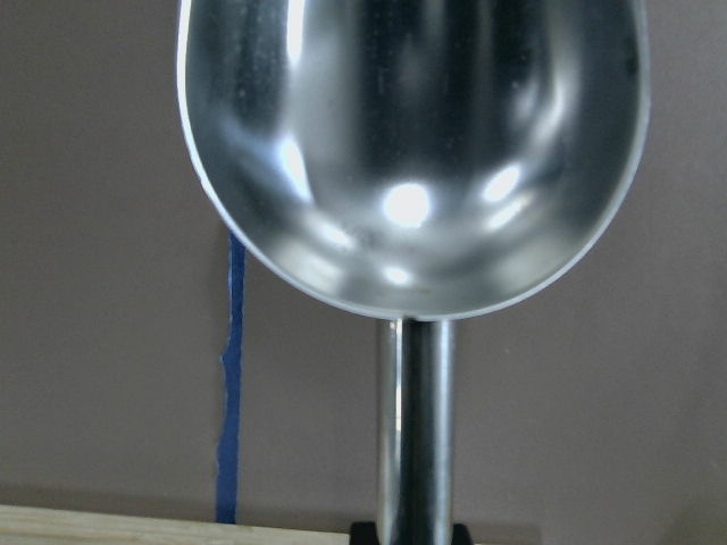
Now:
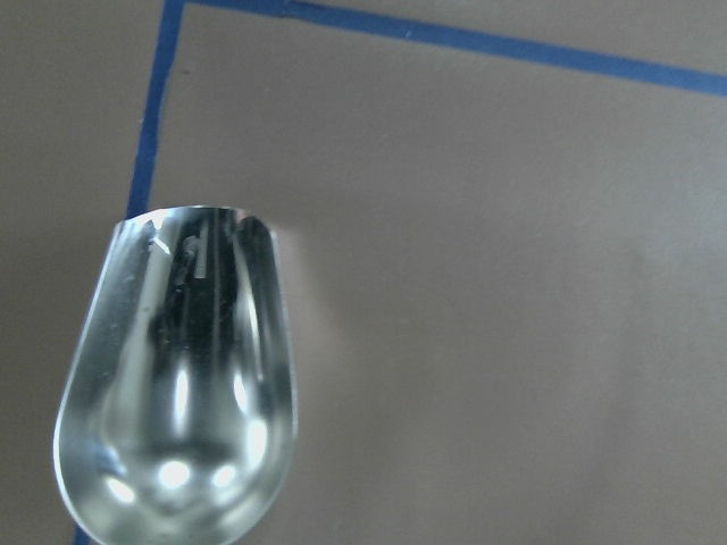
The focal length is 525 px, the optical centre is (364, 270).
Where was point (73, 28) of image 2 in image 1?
out of view
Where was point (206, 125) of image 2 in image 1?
out of view
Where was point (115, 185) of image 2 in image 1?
out of view
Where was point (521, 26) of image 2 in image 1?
out of view
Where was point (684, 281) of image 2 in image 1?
out of view
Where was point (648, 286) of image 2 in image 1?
out of view
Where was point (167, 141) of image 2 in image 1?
out of view
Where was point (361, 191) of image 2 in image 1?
out of view
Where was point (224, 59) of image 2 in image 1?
out of view
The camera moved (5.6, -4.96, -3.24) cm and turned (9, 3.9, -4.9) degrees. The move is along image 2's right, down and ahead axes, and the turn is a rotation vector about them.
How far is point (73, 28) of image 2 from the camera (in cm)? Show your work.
Match in image 1: out of view, so can't triangulate
Estimated depth ≈ 25.3 cm
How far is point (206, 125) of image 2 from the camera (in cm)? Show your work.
Match in image 1: out of view, so can't triangulate
Estimated depth ≈ 25.6 cm
